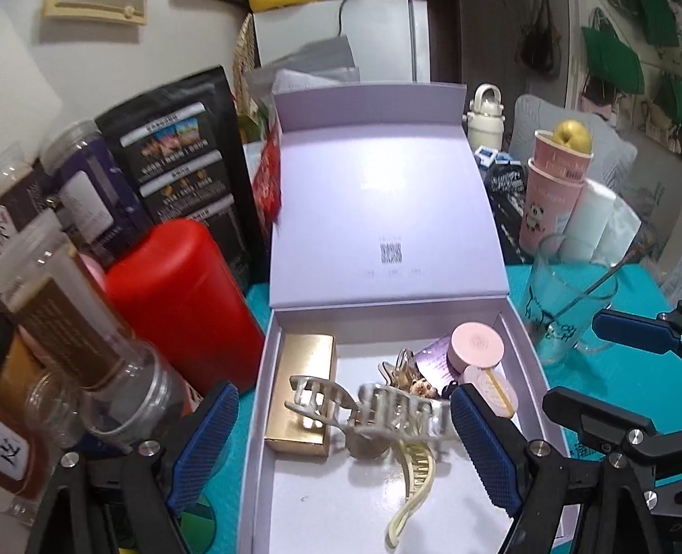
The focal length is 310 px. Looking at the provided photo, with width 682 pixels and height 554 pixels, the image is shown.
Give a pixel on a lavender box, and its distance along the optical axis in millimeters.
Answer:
(534,362), 208 millimeters

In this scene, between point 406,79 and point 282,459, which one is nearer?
point 282,459

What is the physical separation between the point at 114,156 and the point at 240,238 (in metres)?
0.163

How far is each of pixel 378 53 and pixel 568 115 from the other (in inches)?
21.76

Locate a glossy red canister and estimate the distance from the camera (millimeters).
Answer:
(183,303), 193 millimeters

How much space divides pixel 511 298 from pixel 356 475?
259mm

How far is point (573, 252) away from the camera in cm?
23.9

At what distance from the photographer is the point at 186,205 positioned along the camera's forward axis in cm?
26.8

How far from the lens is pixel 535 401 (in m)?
0.197

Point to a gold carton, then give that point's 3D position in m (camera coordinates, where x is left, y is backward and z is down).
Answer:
(307, 357), at (0.028, -0.251, 0.067)

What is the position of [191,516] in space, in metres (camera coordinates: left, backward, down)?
(0.107, -0.147, 0.166)

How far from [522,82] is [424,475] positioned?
265.7cm

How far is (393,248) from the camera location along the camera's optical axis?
279 mm

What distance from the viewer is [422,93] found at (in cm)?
30.3

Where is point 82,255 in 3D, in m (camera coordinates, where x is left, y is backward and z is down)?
(0.216, -0.190, -0.023)

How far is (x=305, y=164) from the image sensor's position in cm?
32.1

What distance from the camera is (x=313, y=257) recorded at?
28.2 cm

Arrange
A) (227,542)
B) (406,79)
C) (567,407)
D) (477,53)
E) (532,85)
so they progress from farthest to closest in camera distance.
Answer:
(477,53), (532,85), (406,79), (227,542), (567,407)

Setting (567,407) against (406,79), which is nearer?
(567,407)

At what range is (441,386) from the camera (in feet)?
0.752
